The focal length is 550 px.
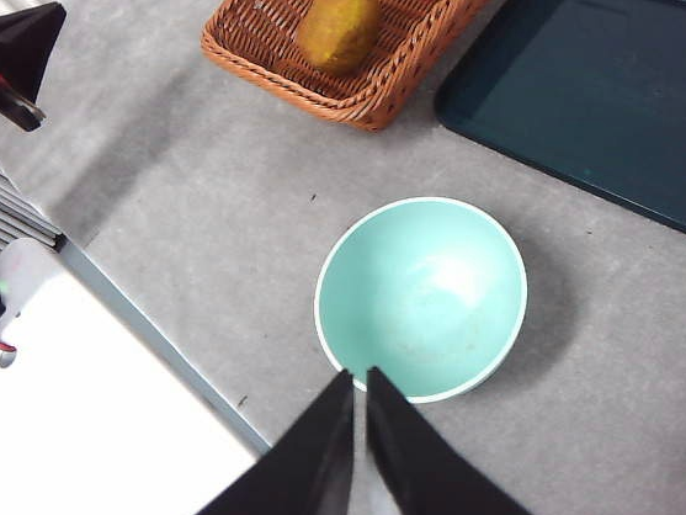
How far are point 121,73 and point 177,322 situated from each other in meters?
0.304

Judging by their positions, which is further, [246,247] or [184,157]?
[184,157]

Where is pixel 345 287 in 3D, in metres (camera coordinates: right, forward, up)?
(0.002, 0.345, -0.019)

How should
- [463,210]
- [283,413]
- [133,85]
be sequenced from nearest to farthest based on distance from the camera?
[463,210] < [283,413] < [133,85]

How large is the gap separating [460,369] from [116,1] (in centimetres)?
57.9

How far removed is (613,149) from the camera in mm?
351

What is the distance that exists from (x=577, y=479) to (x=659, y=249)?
139 millimetres

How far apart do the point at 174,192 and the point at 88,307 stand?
117mm

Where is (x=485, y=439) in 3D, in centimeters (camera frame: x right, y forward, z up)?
(8.1, 31.4, -10.3)

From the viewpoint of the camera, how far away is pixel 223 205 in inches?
17.96

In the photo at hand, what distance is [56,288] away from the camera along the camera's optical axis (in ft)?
1.576

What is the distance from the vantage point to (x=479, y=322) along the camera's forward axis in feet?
1.101

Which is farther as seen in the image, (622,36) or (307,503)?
(622,36)

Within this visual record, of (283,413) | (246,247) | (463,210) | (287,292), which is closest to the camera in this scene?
(463,210)

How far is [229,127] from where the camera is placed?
0.491m

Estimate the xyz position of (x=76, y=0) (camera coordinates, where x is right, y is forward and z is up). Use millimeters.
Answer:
(-318, 673, 308)

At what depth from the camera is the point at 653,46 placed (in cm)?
37.0

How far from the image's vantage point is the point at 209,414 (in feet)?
1.258

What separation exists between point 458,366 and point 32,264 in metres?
0.391

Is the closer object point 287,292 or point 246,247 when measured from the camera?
point 287,292

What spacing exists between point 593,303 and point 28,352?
0.427 metres

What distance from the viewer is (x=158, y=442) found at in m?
0.386

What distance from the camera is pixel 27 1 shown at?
50.01 inches
